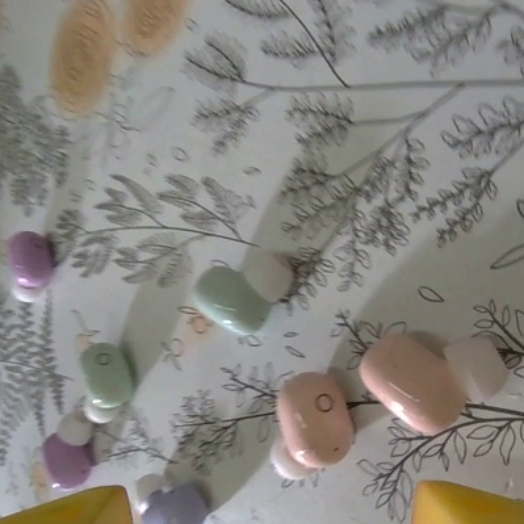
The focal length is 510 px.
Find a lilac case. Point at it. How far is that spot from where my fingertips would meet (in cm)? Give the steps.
Where the fingertips would meet: at (273, 510), depth ~ 9.3 cm
Lilac case: at (30, 255), depth ~ 19.2 cm
Ahead = object depth - fingertip depth = 19.2 - 9.3 = 9.9 cm
Right of the fingertips ~ -9.0 cm
Down from the fingertips ~ -5.8 cm
Distance = sqrt(ahead**2 + right**2 + down**2) = sqrt(9.9**2 + (-9.0)**2 + (-5.8)**2) = 14.6 cm
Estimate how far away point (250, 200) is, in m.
0.14
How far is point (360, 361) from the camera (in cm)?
11.8
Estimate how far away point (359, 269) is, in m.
0.12
